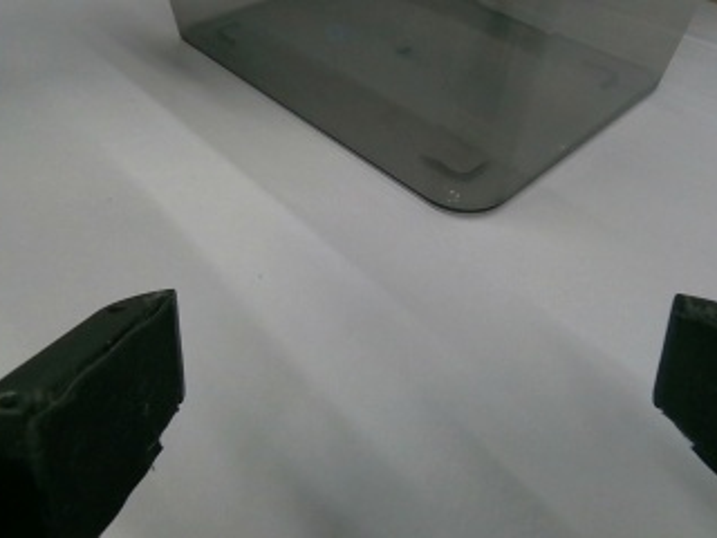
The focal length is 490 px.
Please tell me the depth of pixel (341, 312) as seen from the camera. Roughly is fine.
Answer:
16 centimeters
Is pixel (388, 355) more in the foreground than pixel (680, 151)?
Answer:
yes
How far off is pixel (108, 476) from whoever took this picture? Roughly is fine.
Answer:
7 centimeters
